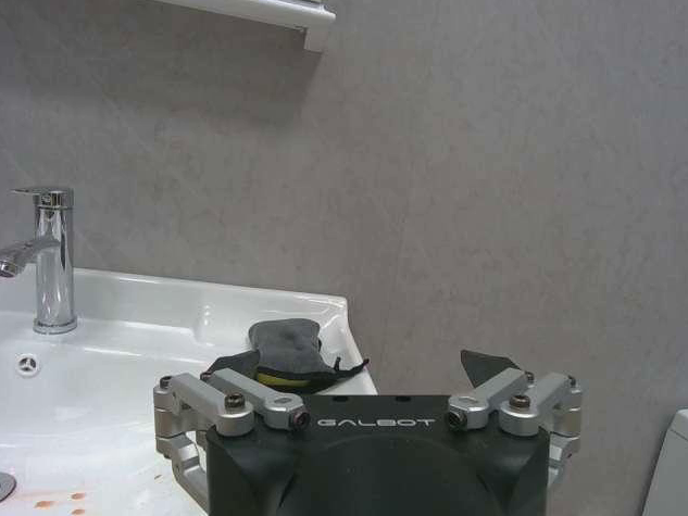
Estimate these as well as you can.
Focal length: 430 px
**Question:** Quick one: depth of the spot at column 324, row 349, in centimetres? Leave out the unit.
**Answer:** 56.9

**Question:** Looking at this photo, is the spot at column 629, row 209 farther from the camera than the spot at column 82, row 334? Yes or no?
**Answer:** Yes

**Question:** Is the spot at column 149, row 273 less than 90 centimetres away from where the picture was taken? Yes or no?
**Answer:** Yes

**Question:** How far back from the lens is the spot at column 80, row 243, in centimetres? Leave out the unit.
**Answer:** 61.8

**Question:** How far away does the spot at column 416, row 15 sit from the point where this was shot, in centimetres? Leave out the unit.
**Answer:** 63.2

